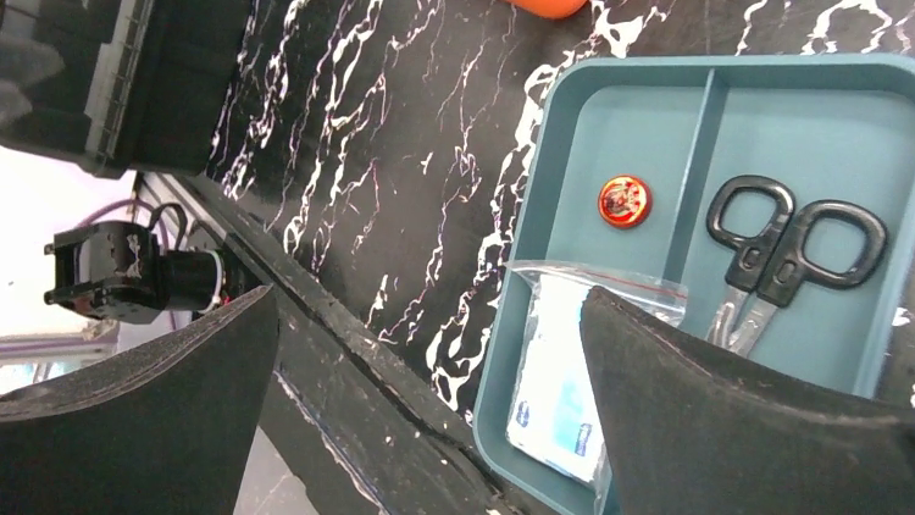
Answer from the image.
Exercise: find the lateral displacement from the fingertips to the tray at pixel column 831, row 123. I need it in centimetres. 16.4 to the right
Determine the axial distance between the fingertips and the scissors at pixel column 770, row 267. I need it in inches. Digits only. 1.8
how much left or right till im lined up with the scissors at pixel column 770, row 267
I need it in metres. 0.143 to the right
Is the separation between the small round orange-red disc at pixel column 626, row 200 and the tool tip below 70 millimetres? no
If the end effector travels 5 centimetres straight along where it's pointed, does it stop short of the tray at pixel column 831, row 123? yes
